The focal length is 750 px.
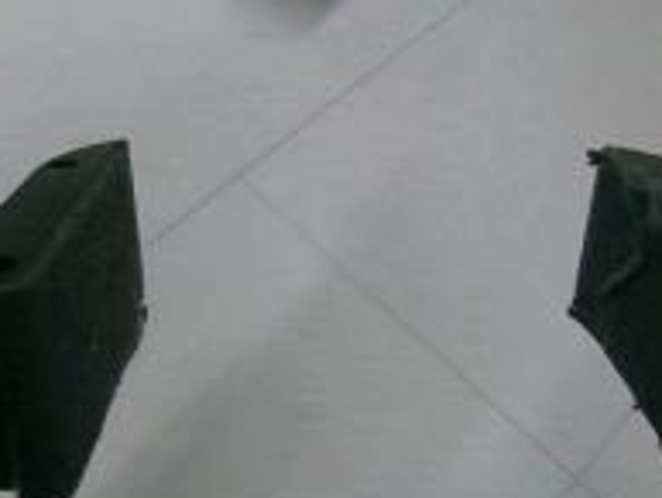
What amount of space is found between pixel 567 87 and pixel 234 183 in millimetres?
86

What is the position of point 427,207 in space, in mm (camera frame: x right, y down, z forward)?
(21, -9, 165)

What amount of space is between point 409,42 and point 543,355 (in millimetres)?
85

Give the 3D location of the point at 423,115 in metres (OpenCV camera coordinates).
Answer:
(0.022, -0.032, 0.178)

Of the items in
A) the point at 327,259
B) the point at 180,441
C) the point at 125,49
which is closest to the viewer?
the point at 180,441

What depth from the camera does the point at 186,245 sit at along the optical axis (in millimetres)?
155

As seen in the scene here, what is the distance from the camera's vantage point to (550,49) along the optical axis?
0.629 feet

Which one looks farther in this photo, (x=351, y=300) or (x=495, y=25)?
(x=495, y=25)

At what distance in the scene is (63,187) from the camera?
9.4 centimetres

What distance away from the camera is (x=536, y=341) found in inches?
5.99

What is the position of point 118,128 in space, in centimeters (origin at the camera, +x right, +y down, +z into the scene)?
(-4.8, -2.7, 16.8)

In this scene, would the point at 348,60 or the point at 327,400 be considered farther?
the point at 348,60

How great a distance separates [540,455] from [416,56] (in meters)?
0.10

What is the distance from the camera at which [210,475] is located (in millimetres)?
133

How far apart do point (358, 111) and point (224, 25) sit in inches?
1.62

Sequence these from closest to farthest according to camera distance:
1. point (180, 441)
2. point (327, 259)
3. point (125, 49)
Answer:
point (180, 441) < point (327, 259) < point (125, 49)

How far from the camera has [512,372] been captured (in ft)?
0.49

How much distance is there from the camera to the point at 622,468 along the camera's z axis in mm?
141

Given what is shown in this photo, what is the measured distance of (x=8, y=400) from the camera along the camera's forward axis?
0.08m

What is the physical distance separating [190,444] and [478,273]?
2.71 inches

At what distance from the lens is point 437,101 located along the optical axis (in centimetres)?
18.0

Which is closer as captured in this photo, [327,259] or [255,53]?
[327,259]

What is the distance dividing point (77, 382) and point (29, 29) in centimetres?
12.4
